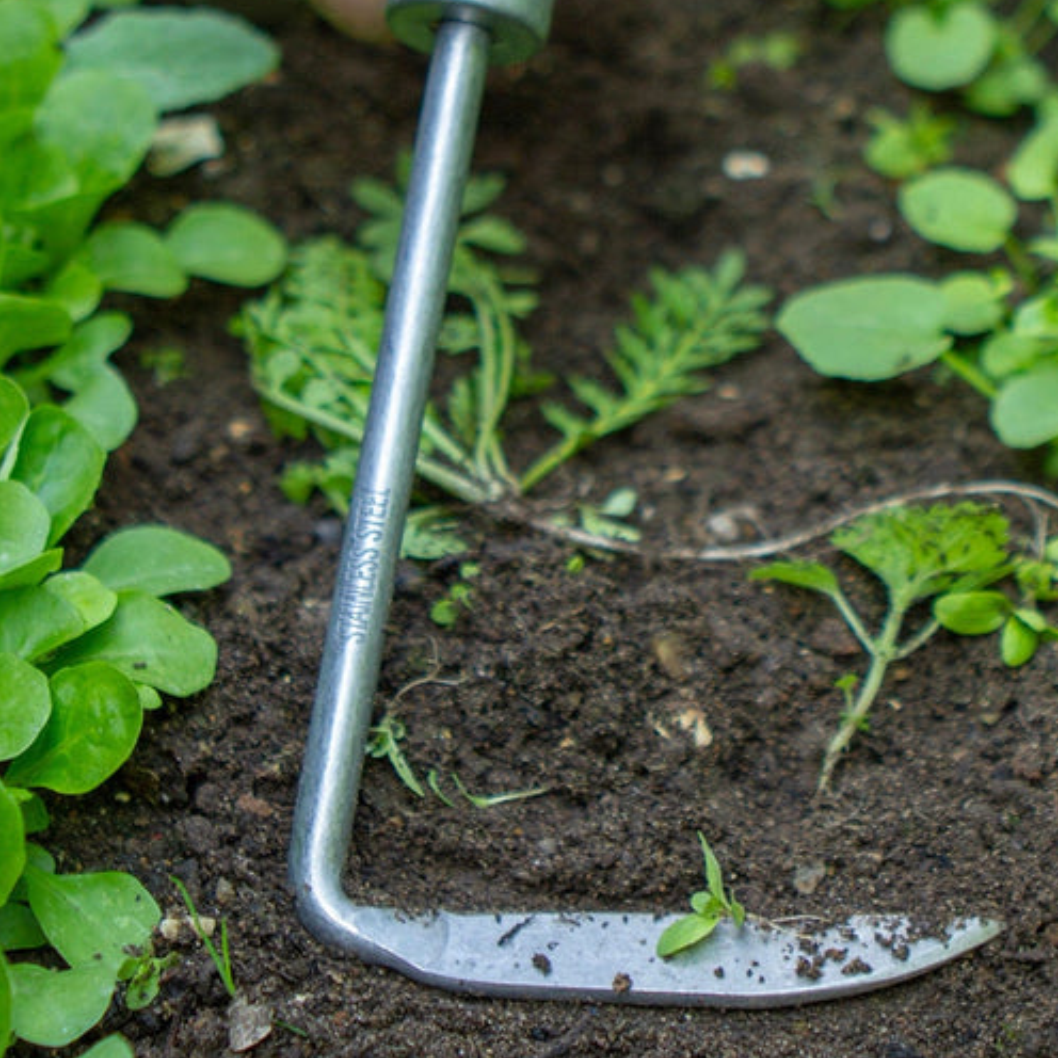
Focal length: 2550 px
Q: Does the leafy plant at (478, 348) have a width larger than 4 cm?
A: yep
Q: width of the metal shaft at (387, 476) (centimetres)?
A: 0.6
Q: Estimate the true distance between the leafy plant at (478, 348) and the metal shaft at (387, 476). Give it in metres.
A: 0.065
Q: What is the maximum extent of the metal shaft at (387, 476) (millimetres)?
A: 130
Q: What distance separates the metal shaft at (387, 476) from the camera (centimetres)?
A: 36.2
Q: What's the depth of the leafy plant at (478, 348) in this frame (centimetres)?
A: 42.5
